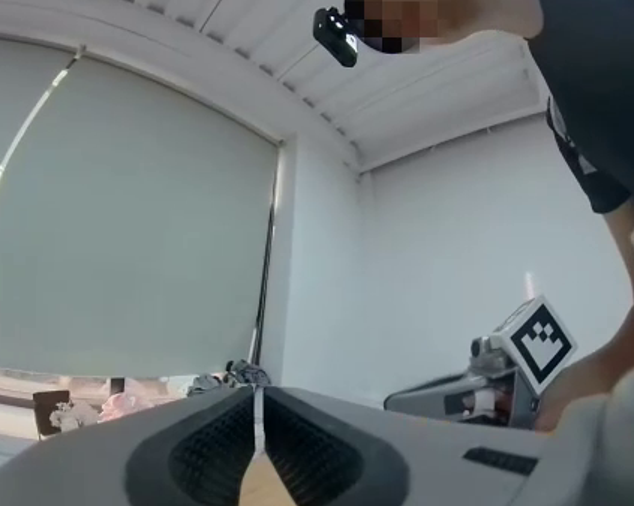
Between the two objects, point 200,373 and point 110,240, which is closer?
point 110,240

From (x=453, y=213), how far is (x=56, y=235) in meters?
2.785

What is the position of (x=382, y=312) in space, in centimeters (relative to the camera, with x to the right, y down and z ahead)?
(62.8, 53.9, 210.3)

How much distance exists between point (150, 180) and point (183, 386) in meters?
1.242

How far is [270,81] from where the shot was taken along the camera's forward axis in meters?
1.607

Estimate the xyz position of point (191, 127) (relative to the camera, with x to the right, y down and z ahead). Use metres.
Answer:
(-0.810, -0.894, 1.311)

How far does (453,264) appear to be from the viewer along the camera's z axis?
1.882 metres

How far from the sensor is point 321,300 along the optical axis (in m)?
1.716

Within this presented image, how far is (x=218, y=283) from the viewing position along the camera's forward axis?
1.298m

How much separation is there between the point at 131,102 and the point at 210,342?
1.617 m

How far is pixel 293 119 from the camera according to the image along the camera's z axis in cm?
180.2

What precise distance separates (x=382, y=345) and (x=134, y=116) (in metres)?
2.595

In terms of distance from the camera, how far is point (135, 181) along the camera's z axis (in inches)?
38.54

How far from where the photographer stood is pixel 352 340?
78.18 inches

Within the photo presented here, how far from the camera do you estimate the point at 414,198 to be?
2265mm

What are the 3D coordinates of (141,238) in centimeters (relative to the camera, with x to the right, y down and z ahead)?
(-91.1, -10.0, 96.8)

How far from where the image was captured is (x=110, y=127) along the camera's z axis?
881 millimetres

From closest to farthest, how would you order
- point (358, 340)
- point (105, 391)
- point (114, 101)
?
point (105, 391) → point (114, 101) → point (358, 340)

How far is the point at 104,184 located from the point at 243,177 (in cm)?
95.7

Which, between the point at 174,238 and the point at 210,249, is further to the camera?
the point at 210,249

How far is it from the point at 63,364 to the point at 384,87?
9.292ft

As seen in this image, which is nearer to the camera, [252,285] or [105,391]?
[105,391]

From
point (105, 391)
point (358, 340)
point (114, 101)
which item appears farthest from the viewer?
point (358, 340)
